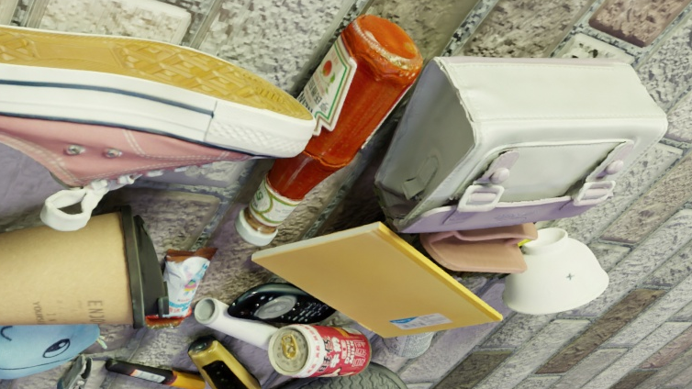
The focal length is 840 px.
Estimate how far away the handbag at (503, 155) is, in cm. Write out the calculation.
Opposite edges: (394, 132), (666, 130)
Actual size parallel to the image plane ≈ 22.1 cm
Apparent size = sqrt((666 - 394)^2 + (132 - 130)^2) = 272 px
Depth = focal length * actual size / apparent size = 840 * 22.1 / 272 = 68.2 cm
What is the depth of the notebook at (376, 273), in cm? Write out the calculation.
Opposite edges: (252, 256), (500, 318)
Actual size parallel to the image plane ≈ 23.9 cm
Apparent size = sqrt((500 - 252)^2 + (318 - 256)^2) = 256 px
Depth = focal length * actual size / apparent size = 840 * 23.9 / 256 = 78.4 cm
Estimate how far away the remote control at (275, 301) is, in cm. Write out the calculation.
Opposite edges: (227, 310), (335, 310)
Actual size parallel to the image plane ≈ 10.5 cm
Apparent size = 335 - 227 = 108 px
Depth = focal length * actual size / apparent size = 840 * 10.5 / 108 = 81.7 cm
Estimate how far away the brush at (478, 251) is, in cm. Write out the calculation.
Opposite edges: (422, 247), (537, 235)
Actual size parallel to the image plane ≈ 11.3 cm
Apparent size = sqrt((537 - 422)^2 + (247 - 235)^2) = 116 px
Depth = focal length * actual size / apparent size = 840 * 11.3 / 116 = 81.8 cm
